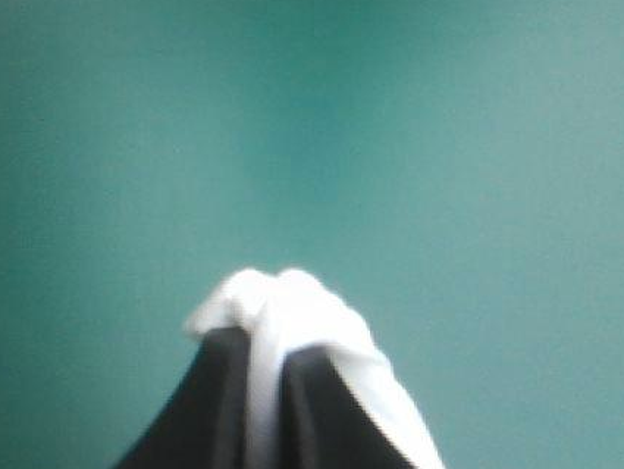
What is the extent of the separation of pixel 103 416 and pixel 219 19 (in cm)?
22.0

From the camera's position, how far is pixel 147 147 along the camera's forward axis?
336 mm

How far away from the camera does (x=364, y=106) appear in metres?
0.371

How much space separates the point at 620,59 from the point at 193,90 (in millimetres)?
238

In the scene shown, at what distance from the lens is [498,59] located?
0.402 meters

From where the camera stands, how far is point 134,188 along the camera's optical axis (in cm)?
32.3

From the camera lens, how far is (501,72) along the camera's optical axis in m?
0.397

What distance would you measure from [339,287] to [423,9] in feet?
0.618

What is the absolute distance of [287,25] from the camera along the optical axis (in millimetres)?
393

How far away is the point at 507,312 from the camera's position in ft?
1.059

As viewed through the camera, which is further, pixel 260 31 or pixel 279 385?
pixel 260 31

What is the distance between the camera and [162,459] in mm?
79

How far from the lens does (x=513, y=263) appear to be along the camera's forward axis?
1.103 ft

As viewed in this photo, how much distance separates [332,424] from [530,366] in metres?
0.242

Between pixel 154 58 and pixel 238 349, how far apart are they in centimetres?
29.1

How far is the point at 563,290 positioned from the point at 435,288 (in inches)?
2.27

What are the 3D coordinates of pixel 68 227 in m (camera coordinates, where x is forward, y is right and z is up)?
(0.309, -0.105, 0.003)

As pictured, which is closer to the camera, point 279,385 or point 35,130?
point 279,385

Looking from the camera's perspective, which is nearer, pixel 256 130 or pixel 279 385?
pixel 279 385

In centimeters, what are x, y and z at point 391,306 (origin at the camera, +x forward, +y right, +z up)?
(31.5, 3.3, -3.0)

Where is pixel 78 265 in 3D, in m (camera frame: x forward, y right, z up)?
(0.300, -0.098, -0.013)
